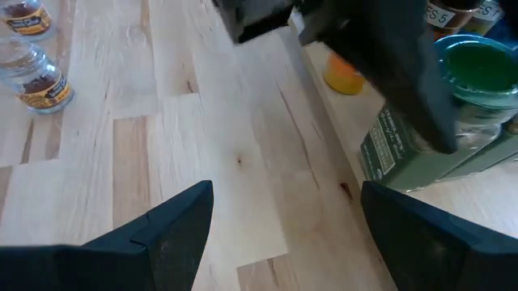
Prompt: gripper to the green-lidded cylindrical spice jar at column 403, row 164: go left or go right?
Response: right

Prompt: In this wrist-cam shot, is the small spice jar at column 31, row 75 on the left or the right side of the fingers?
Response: left

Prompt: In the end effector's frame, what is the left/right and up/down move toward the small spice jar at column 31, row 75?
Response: left 20.8 centimetres and up 3.5 centimetres

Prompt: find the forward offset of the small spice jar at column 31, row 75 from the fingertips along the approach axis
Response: 13.1 centimetres

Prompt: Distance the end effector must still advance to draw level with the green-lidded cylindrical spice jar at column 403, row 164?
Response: 4.9 centimetres

